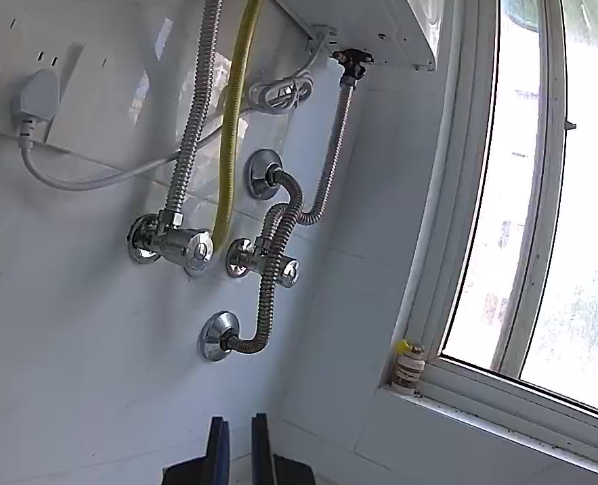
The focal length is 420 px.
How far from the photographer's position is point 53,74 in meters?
0.25

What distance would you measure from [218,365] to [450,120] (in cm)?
56.1

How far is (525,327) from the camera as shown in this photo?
621mm

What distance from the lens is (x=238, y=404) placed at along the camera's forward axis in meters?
0.56

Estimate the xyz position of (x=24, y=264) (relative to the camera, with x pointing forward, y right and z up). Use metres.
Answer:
(0.274, -0.211, -0.008)

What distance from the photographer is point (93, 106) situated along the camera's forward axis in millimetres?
298

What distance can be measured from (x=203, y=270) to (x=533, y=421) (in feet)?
1.79

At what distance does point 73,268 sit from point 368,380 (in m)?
0.47

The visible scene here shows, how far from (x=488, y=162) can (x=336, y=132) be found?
0.34 m

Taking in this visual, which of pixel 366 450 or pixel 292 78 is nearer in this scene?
pixel 292 78

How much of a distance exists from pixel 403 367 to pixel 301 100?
418 millimetres

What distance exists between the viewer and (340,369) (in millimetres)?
641

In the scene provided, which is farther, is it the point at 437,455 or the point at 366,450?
the point at 366,450

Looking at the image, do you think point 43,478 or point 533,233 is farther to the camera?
point 533,233

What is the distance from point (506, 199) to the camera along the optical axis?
0.67 meters

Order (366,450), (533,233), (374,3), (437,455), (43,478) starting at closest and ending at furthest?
(43,478)
(374,3)
(437,455)
(366,450)
(533,233)

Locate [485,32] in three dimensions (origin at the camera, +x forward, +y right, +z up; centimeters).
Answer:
(70.6, 38.1, 44.0)

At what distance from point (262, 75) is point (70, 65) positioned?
247mm

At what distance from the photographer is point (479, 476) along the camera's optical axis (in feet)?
1.65

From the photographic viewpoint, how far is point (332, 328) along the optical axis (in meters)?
0.66

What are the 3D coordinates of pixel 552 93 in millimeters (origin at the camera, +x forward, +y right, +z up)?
(663, 491, 313)

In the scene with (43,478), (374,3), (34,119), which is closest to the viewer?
(34,119)

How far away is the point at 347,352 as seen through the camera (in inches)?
25.34
